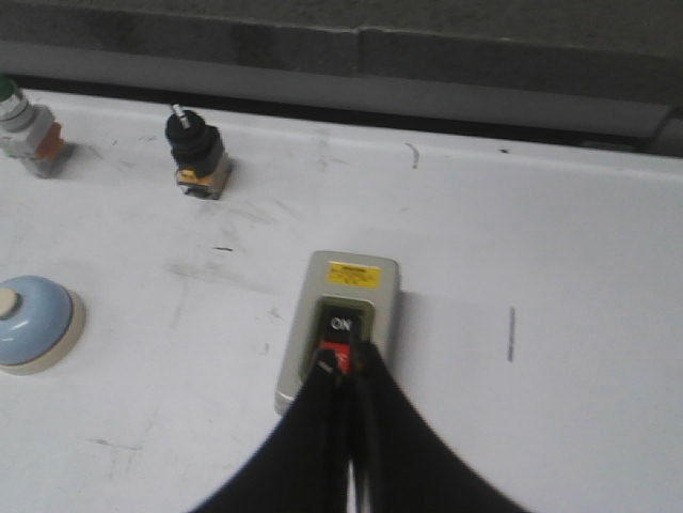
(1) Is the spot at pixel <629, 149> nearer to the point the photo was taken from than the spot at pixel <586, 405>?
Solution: no
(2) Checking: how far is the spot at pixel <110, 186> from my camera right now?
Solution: 16 inches
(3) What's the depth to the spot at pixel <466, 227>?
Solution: 15 inches
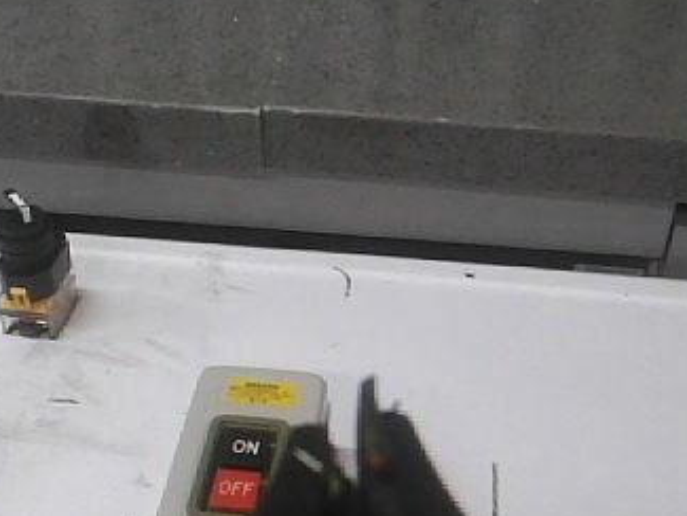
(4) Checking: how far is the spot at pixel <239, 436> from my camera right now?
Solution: 16 inches
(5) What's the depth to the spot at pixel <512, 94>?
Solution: 22 inches
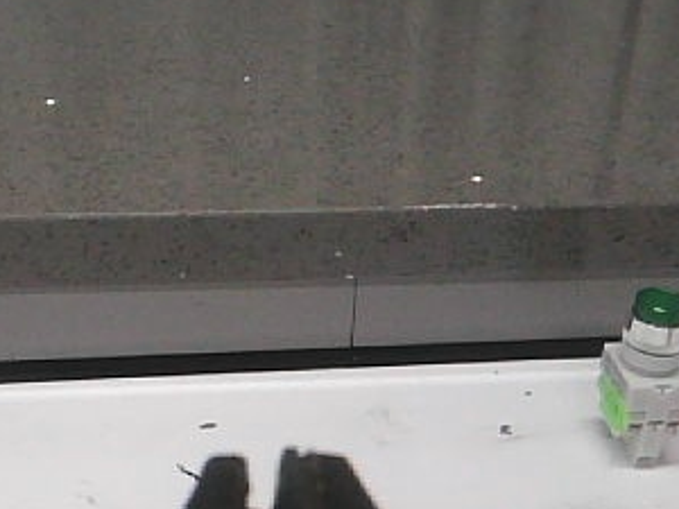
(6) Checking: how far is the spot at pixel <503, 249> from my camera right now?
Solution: 22 inches
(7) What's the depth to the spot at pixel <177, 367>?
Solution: 23 inches
